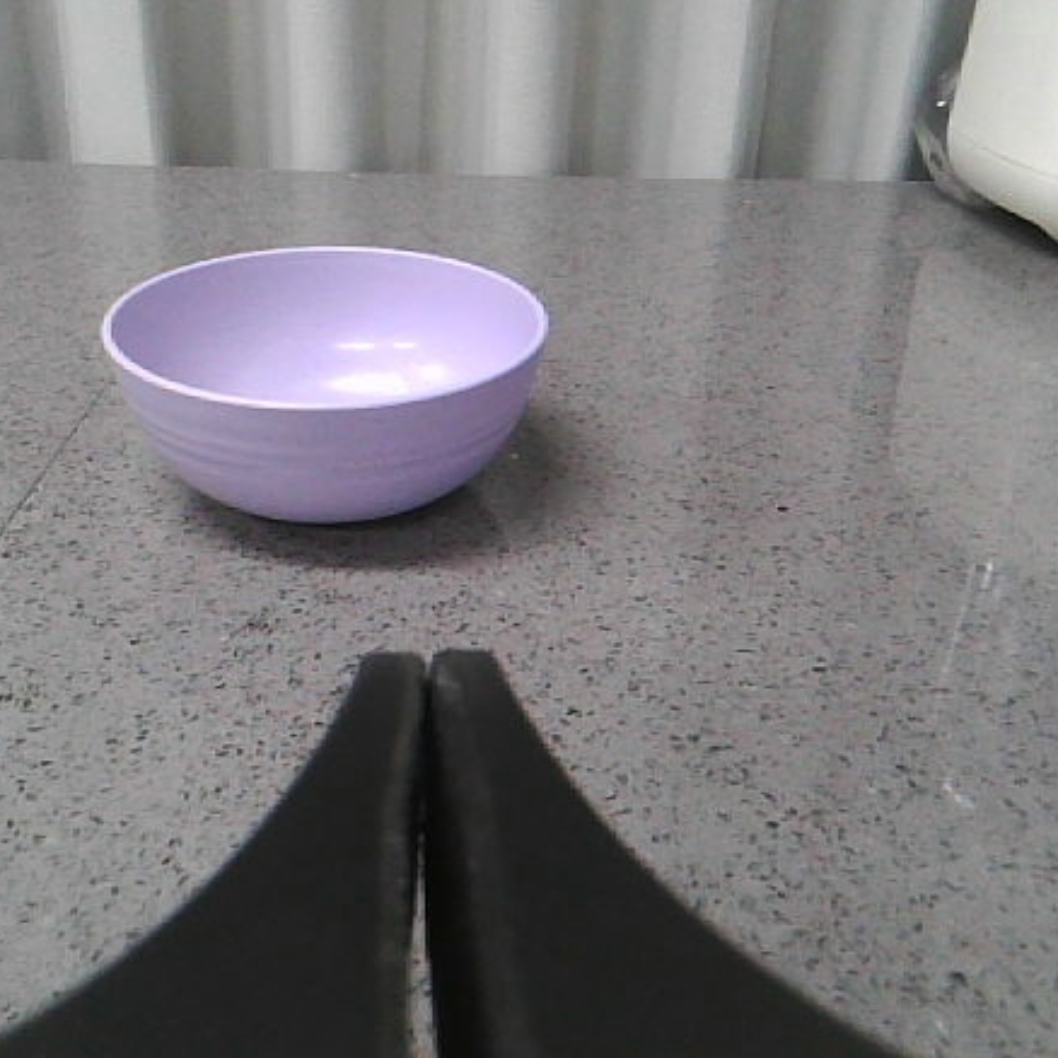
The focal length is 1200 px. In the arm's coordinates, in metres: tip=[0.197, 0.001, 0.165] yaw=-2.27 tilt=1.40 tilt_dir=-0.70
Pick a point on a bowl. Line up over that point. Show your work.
Bowl: at (322, 378)
Where the gripper would land: below the picture
Gap right in the picture ≈ -0.034 m
Gap up in the picture ≈ 0.288 m
Picture right, in the arm's axes = (cos(yaw), sin(yaw)) = (cos(-2.27), sin(-2.27)) = (-0.644, -0.765)
Picture up, in the arm's axes = (-sin(yaw), cos(yaw)) = (0.765, -0.644)
Move = gap right · picture right + gap up · picture up = -0.034 · (-0.644, -0.765) + 0.288 · (0.765, -0.644) = (0.242, -0.159) m
Goal = tip + move = (0.197, 0.001) + (0.242, -0.159) = (0.439, -0.158) m
Length of the move = √(0.242² + (-0.159)²) = 0.290 m
Lined up to begin with (within 0.02 m)? 0.290 ≥ 0.02, so no
